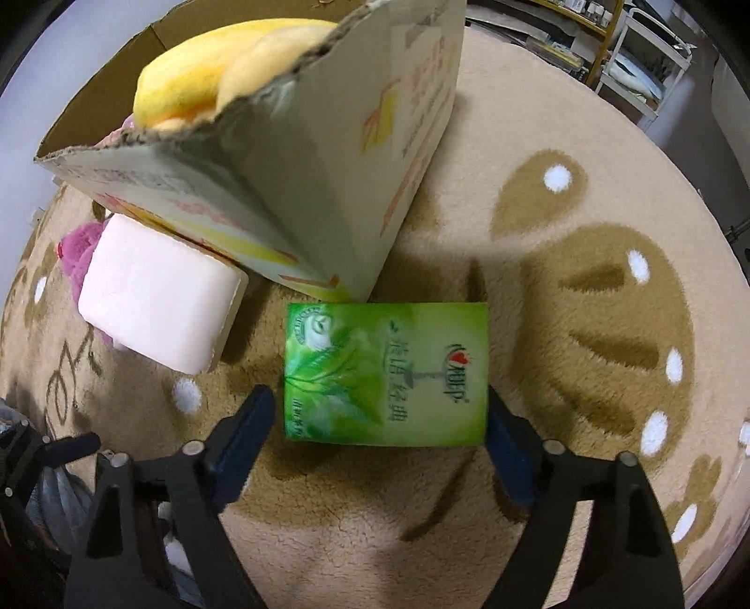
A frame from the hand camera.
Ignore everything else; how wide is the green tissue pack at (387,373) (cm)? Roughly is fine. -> 5 cm
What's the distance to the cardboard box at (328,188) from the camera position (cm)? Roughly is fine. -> 5 cm
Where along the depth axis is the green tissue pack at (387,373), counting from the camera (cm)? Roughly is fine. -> 9 cm
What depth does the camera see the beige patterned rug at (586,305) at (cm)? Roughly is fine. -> 12 cm
